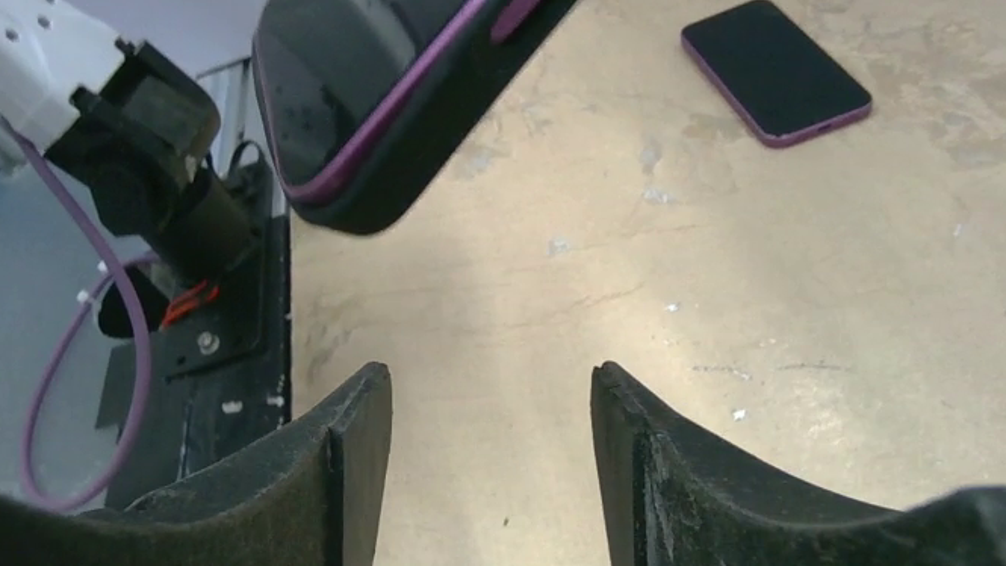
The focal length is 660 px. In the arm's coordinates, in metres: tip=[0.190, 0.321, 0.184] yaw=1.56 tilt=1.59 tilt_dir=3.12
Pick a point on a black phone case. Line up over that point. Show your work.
Black phone case: at (465, 83)
Going straight down, the gripper lands at: (491, 374)
Error right in the image ≈ 0.017 m (measured parallel to the ground, though from here the point appears left of the landing spot)
Error up in the image ≈ -0.001 m
Image right, in the arm's axes = (cos(yaw), sin(yaw)) = (cos(1.56), sin(1.56)) = (0.011, 1.000)
Image up, in the arm's axes = (-sin(yaw), cos(yaw)) = (-1.000, 0.011)
Move = error right × image right + error up × image up = 0.017 × (0.011, 1.000) + (-0.001) × (-1.000, 0.011) = (0.001, 0.017) m
Target = tip + move = (0.190, 0.321) + (0.001, 0.017) = (0.191, 0.338) m
Length of the move = √(0.001² + 0.017²) = 0.017 m
Lined up already (within 0.02 m)? 0.017 < 0.02, so yes
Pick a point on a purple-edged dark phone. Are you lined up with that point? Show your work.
Purple-edged dark phone: at (785, 85)
Going straight down, the gripper lands at: (491, 374)
Error right in the image ≈ 0.154 m
Error up in the image ≈ 0.299 m
Image right, in the arm's axes = (cos(yaw), sin(yaw)) = (cos(1.56), sin(1.56)) = (0.011, 1.000)
Image up, in the arm's axes = (-sin(yaw), cos(yaw)) = (-1.000, 0.011)
Move = error right × image right + error up × image up = 0.154 × (0.011, 1.000) + 0.299 × (-1.000, 0.011) = (-0.297, 0.157) m
Target = tip + move = (0.190, 0.321) + (-0.297, 0.157) = (-0.107, 0.478) m
Length of the move = √((-0.297)² + 0.157²) = 0.336 m
Lined up (within 0.02 m)? 0.336 ≥ 0.02, so no
